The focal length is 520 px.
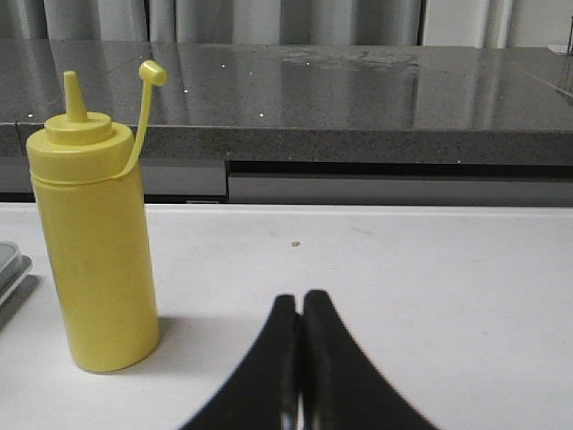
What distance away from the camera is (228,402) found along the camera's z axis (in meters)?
0.074

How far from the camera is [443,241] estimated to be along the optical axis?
21.05 inches

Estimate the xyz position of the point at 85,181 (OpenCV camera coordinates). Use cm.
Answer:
(-11.7, -2.0, 30.6)

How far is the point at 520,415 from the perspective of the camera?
336mm

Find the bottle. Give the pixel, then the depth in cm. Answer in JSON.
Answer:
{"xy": [95, 256], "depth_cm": 32.8}

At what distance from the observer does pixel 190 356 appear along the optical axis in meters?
0.386

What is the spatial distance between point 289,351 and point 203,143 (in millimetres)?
512

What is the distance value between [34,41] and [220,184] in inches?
28.95

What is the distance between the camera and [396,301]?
0.445 meters

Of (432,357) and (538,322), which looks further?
(538,322)

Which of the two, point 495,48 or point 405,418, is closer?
point 405,418

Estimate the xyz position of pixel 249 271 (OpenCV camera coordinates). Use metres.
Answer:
(-0.034, 0.053, 0.488)

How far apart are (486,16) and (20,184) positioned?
971 mm

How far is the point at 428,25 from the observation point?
112.8 cm

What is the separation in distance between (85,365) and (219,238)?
0.205m

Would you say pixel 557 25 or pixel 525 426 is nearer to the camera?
pixel 525 426

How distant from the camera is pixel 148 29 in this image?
1144 mm

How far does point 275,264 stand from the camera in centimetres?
49.9
